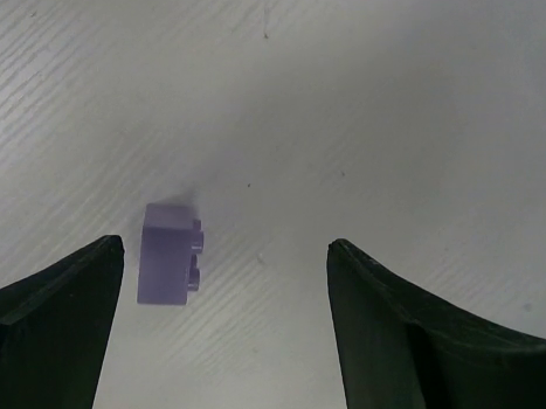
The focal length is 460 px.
Is it true that the lilac brick at 168,255 is anywhere but the right half of the image?
Yes.
Sorting detections by x ascending, would the lilac brick at 168,255 come after or before an object sitting exactly at the image centre?
Before.
